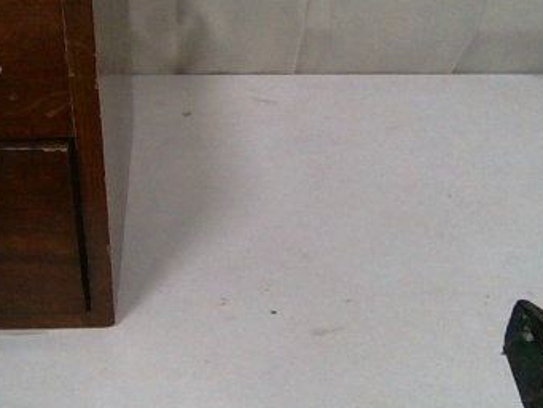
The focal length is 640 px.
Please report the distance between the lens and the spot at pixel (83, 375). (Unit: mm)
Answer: The camera is 316 mm from the spot at pixel (83, 375).
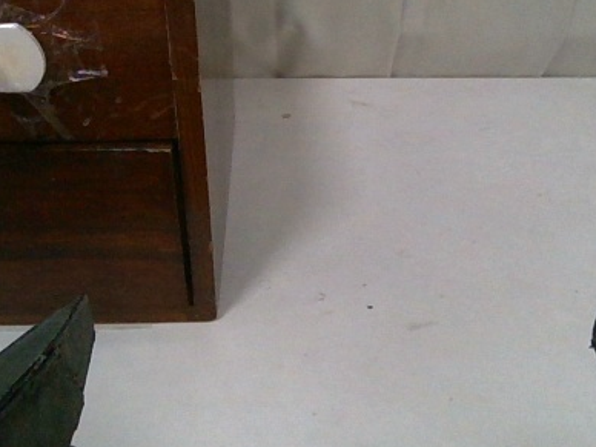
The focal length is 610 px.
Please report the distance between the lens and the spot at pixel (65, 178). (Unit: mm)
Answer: The camera is 284 mm from the spot at pixel (65, 178).
